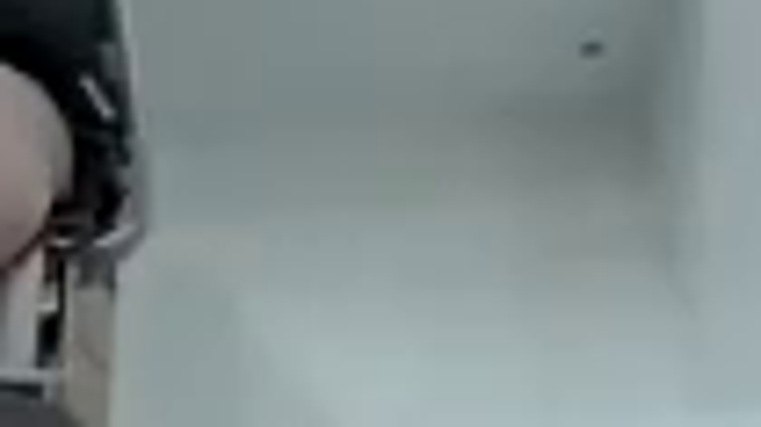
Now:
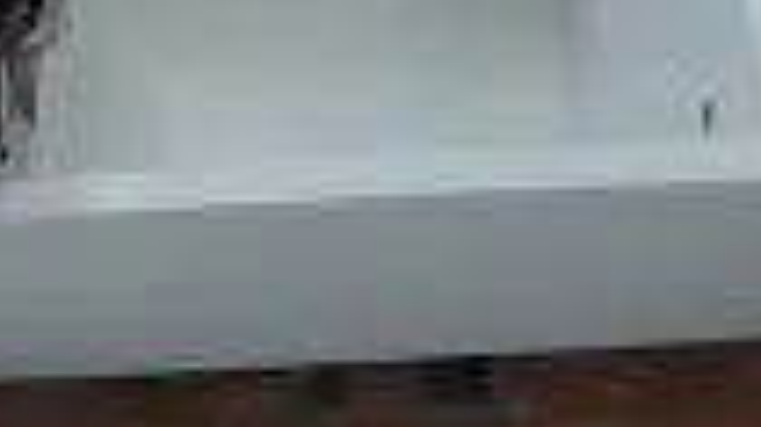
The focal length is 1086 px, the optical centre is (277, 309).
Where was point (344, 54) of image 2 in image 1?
[448, 290]
